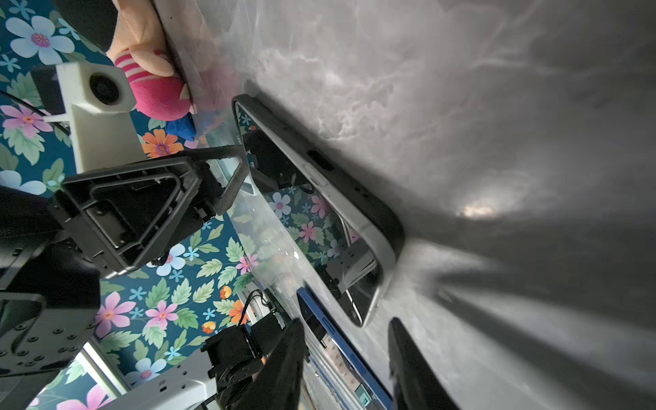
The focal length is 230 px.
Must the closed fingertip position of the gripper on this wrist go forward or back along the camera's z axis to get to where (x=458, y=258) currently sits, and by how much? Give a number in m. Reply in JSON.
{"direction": "back", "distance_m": 0.017}

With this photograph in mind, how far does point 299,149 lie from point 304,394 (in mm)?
88

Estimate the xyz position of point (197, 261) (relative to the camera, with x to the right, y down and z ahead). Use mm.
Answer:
(-431, 178, 681)

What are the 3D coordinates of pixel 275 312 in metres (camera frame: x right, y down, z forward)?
(-0.143, 0.228, 0.487)

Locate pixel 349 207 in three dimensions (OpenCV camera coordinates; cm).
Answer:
(0.3, 0.3, 9.1)

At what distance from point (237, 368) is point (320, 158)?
46.0 cm

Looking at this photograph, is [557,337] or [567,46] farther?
[557,337]

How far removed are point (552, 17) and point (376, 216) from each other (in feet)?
0.21

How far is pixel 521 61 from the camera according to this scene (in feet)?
0.15

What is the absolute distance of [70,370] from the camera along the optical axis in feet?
1.75

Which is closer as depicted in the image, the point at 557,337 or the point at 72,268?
the point at 557,337

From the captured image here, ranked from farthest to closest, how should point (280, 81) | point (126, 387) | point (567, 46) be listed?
point (126, 387), point (280, 81), point (567, 46)

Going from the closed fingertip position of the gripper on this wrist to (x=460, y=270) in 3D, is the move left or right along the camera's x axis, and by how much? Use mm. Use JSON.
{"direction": "right", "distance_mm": 41}

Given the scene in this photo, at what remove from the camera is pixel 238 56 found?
0.500 ft

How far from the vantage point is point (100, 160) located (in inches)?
6.44

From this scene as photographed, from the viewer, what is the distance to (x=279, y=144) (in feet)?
0.38

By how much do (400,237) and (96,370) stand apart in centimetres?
84.8

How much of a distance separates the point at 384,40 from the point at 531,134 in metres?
0.04

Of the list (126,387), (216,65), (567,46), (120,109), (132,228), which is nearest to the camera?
(567,46)

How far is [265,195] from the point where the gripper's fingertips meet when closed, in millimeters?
103

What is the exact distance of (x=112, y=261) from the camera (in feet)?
0.48

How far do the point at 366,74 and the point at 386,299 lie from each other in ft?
0.35

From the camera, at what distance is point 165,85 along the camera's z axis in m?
0.32

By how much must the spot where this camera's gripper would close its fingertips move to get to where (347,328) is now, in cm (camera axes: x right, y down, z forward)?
(0.6, 5.8, 10.8)

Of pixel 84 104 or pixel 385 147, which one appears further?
pixel 84 104

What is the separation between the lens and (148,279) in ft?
2.03

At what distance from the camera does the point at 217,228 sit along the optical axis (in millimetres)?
702
